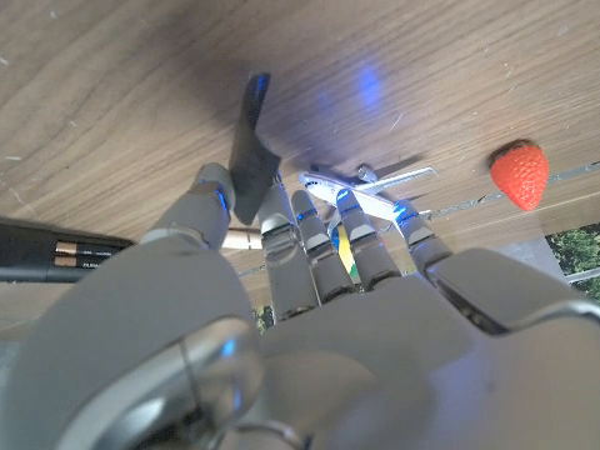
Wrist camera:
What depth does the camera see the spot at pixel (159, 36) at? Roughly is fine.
about 5in
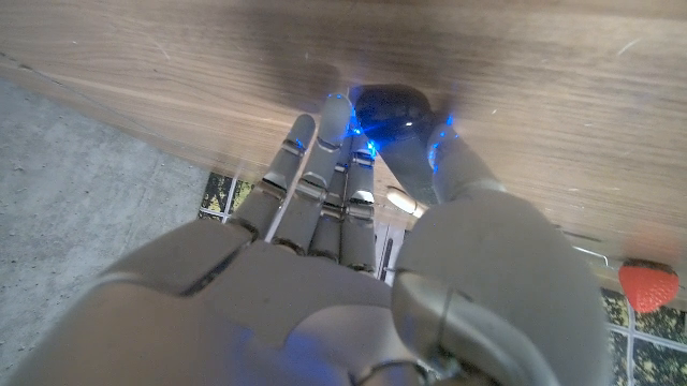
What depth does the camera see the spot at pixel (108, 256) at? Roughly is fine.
about 25in
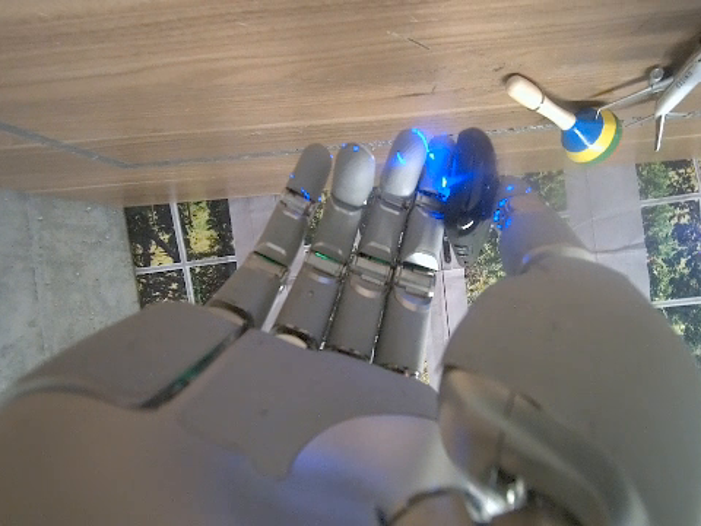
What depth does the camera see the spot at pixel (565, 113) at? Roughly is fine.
about 12in
